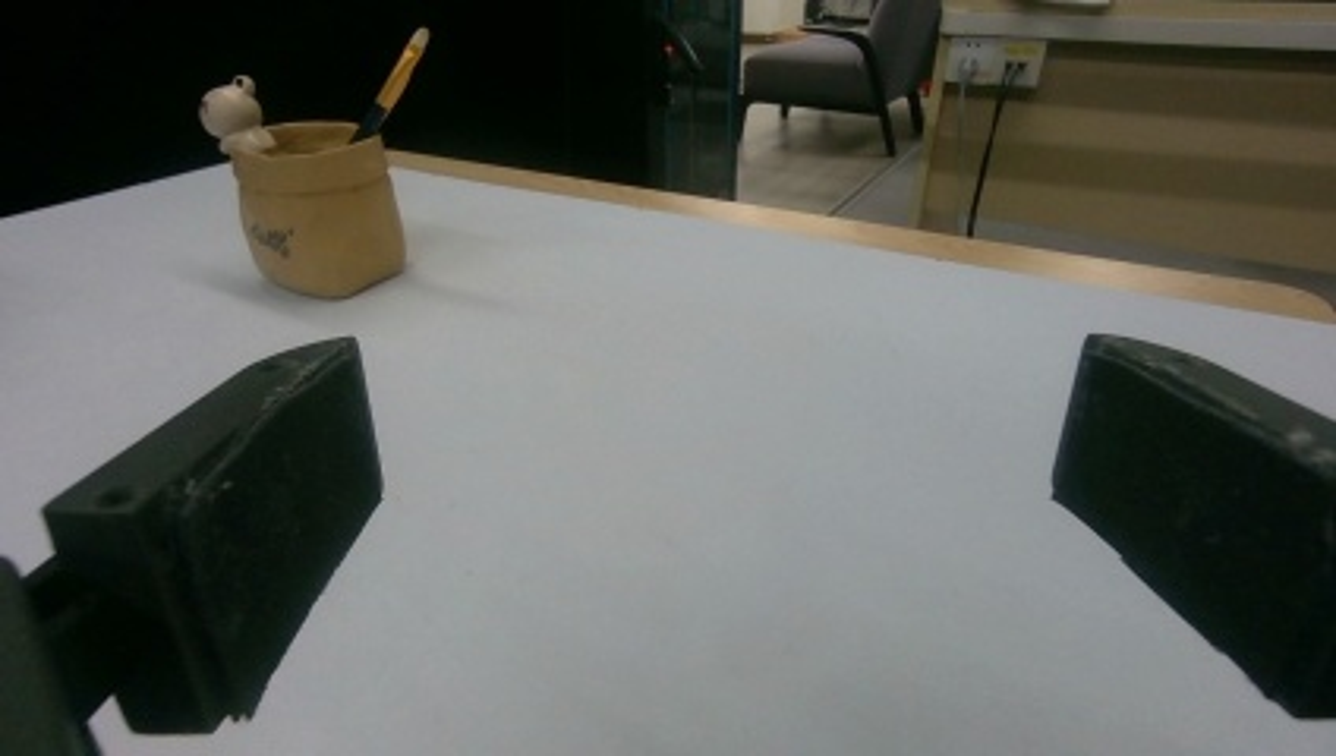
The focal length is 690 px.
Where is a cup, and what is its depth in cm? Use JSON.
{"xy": [322, 228], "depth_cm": 34.5}
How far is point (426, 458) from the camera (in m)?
0.252
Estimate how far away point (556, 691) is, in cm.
17.2
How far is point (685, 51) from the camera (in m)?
1.546
